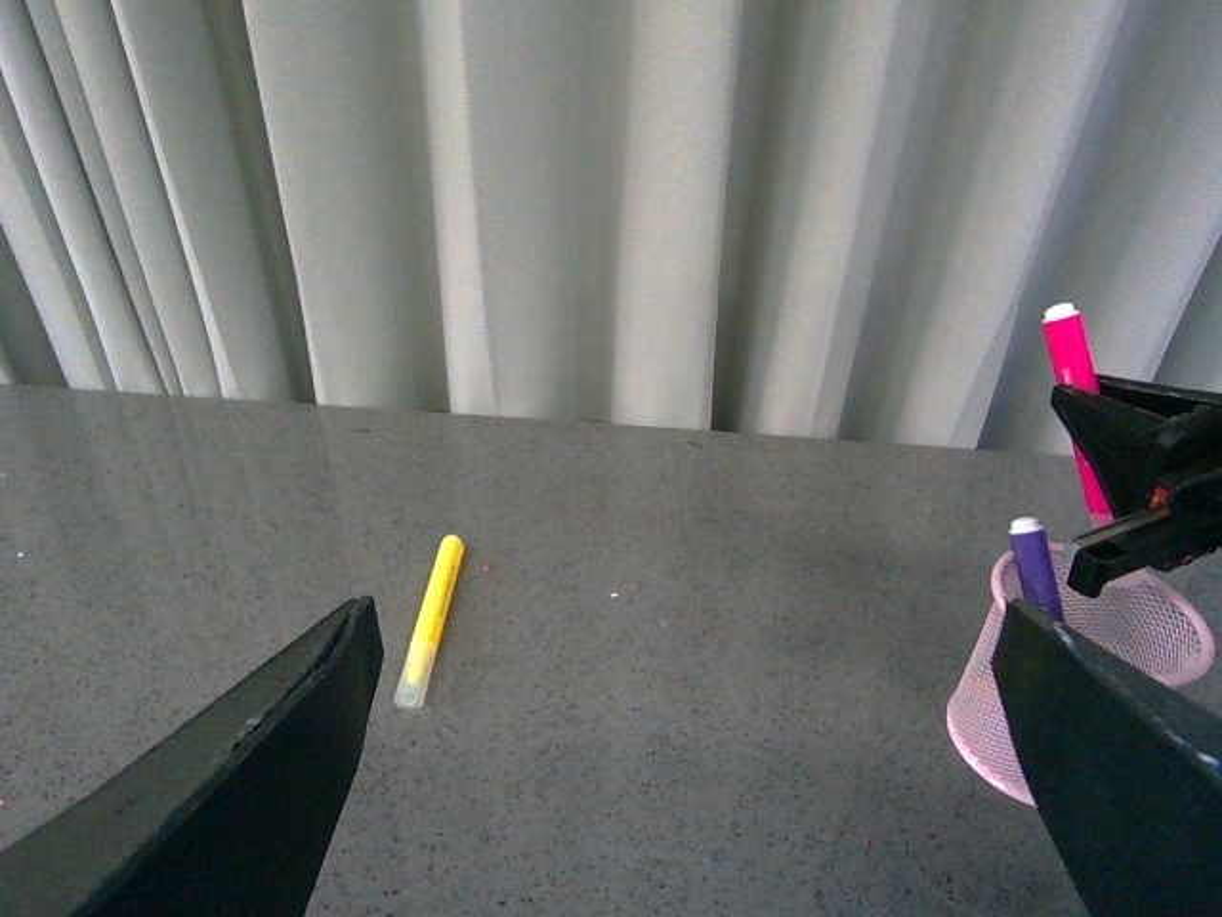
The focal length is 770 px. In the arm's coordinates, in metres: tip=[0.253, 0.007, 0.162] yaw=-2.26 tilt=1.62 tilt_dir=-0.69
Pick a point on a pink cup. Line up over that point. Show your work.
Pink cup: at (1148, 640)
Going straight down, the gripper lands: below the picture
Offset right in the picture ≈ 0.250 m
Offset up in the picture ≈ 0.197 m
Picture right, in the arm's axes = (cos(yaw), sin(yaw)) = (cos(-2.26), sin(-2.26)) = (-0.636, -0.772)
Picture up, in the arm's axes = (-sin(yaw), cos(yaw)) = (0.772, -0.636)
Move = offset right · picture right + offset up · picture up = 0.250 · (-0.636, -0.772) + 0.197 · (0.772, -0.636) = (-0.007, -0.318) m
Goal = tip + move = (0.253, 0.007) + (-0.007, -0.318) = (0.246, -0.311) m
Distance to move = √((-0.007)² + (-0.318)²) = 0.318 m
Lined up already (within 0.02 m)? 0.318 ≥ 0.02, so no
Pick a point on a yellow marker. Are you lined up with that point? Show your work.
Yellow marker: at (432, 618)
Going straight down, the gripper lands: below the picture
Offset right in the picture ≈ -0.105 m
Offset up in the picture ≈ 0.275 m
Picture right, in the arm's axes = (cos(yaw), sin(yaw)) = (cos(-2.26), sin(-2.26)) = (-0.636, -0.772)
Picture up, in the arm's axes = (-sin(yaw), cos(yaw)) = (0.772, -0.636)
Move = offset right · picture right + offset up · picture up = -0.105 · (-0.636, -0.772) + 0.275 · (0.772, -0.636) = (0.279, -0.094) m
Goal = tip + move = (0.253, 0.007) + (0.279, -0.094) = (0.532, -0.087) m
Distance to move = √(0.279² + (-0.094)²) = 0.294 m
Lined up (within 0.02 m)? 0.294 ≥ 0.02, so no
